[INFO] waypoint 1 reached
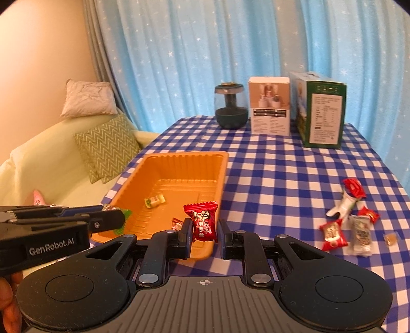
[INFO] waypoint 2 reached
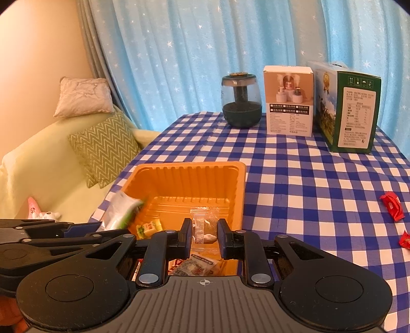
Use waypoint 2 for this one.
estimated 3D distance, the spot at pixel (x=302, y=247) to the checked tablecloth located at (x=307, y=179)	31.8 cm
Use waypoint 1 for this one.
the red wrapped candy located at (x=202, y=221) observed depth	14.4 cm
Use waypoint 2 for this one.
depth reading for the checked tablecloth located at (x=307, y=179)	34.8 cm
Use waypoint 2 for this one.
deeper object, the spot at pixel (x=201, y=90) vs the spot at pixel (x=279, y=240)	The spot at pixel (x=201, y=90)
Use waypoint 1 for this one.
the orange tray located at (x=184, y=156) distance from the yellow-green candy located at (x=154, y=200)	12.7 cm
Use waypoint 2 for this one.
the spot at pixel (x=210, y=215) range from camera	14.6 cm
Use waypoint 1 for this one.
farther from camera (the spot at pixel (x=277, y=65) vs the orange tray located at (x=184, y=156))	The spot at pixel (x=277, y=65)
